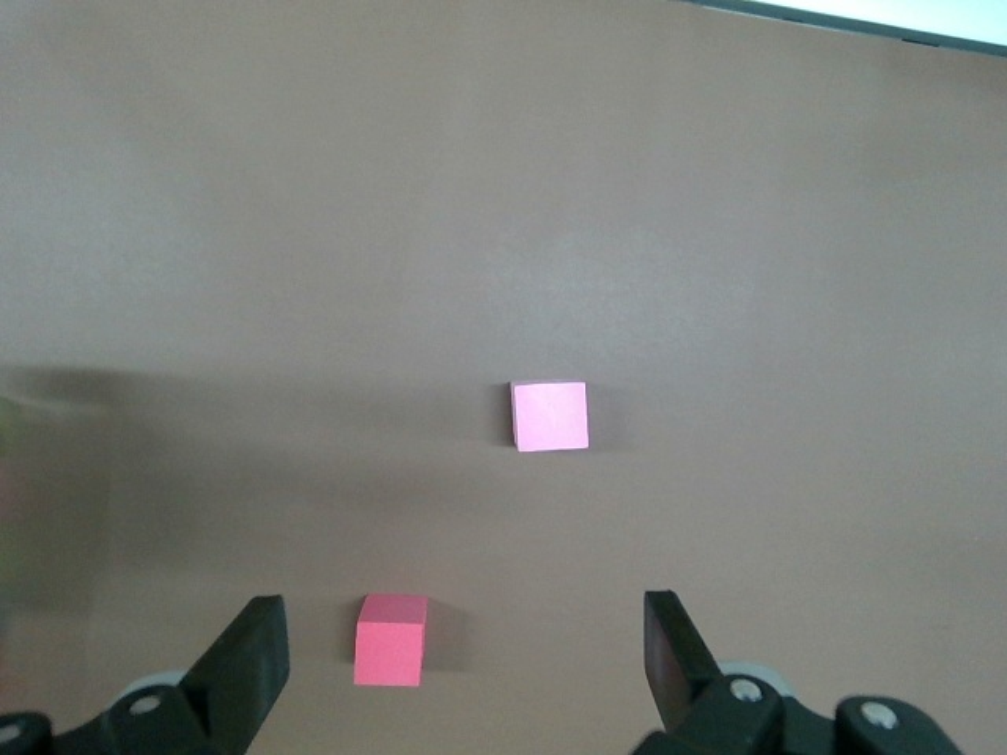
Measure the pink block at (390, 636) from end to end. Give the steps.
Actual size ≈ 7.9 cm
Endpoints: (388, 685), (393, 595)
Size in pixels = √((393 - 388)² + (685 - 595)²) = 90 px
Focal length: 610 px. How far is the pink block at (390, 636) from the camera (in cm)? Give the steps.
Distance from the camera = focal length × actual size / size in pixels = 610 × 7.9 / 90 = 53.5 cm
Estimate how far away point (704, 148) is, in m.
0.587
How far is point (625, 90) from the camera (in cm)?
58.2
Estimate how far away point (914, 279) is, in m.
0.602
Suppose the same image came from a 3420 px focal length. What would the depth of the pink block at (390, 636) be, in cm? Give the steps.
Distance from the camera = focal length × actual size / size in pixels = 3420 × 7.9 / 90 = 300.2 cm
